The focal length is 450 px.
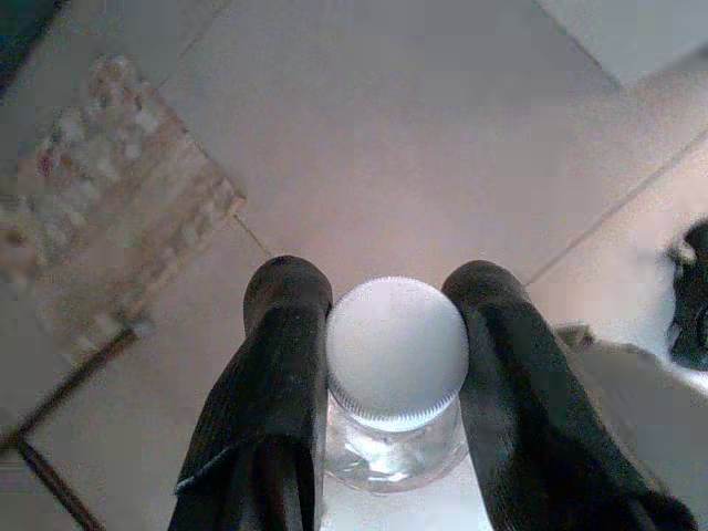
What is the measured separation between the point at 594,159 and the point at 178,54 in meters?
0.62

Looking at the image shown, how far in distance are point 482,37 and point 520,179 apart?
196 mm

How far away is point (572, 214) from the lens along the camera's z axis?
606 mm

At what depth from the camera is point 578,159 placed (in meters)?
0.60

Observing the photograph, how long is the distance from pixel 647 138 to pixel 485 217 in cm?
22.9

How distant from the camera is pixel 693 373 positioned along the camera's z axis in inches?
23.84

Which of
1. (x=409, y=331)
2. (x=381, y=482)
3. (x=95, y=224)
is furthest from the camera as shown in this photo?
(x=95, y=224)

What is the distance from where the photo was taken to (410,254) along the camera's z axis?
64.7cm

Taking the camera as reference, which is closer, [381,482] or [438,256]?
[381,482]

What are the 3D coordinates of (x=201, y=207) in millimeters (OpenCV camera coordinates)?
(-242, -86, 689)

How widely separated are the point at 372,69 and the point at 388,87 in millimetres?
35

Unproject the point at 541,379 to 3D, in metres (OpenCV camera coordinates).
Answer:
(0.025, 0.016, 0.062)

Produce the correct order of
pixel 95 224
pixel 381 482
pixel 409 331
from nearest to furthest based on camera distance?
pixel 409 331 → pixel 381 482 → pixel 95 224

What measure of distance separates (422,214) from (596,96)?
0.894ft

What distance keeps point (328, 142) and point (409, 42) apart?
0.17 meters

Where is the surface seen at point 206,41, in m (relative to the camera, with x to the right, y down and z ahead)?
(-0.227, -0.330, 0.661)

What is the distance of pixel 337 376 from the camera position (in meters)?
0.08

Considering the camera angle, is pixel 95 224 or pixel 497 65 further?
pixel 95 224

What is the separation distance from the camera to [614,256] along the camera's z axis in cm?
60.6

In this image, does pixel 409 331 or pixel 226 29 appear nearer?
pixel 409 331

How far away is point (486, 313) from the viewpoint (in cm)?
7.7

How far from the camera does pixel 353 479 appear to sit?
10.7 centimetres

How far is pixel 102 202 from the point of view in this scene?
717 millimetres
